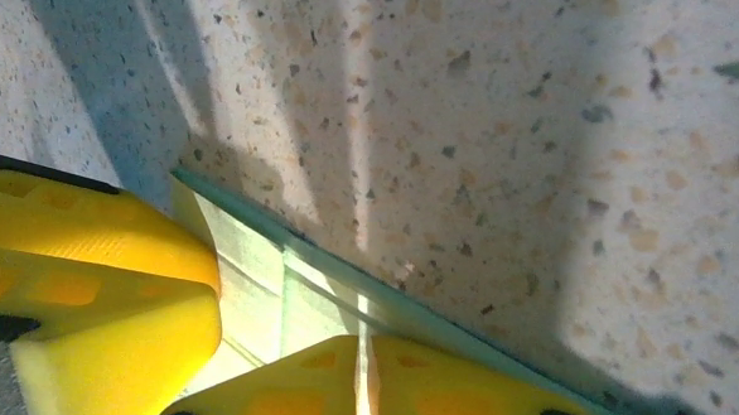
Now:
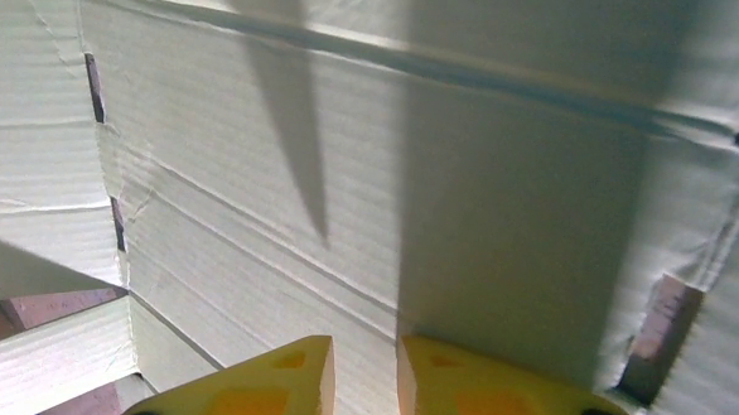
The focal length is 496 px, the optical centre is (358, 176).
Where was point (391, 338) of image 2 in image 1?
moved
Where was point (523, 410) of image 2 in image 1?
on the gripper
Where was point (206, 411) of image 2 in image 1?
on the gripper
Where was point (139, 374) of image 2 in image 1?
out of view
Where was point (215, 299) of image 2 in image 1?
out of view
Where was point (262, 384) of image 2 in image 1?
on the gripper
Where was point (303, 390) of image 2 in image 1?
on the gripper
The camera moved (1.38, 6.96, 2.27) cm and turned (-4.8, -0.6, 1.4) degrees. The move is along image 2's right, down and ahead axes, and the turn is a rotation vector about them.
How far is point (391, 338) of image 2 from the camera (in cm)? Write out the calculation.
In image 1: it moved, so can't triangulate
Depth ~ 9.2 cm
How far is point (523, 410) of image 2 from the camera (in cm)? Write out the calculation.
In image 1: it moves with the camera, so can't triangulate
Depth ~ 6.7 cm
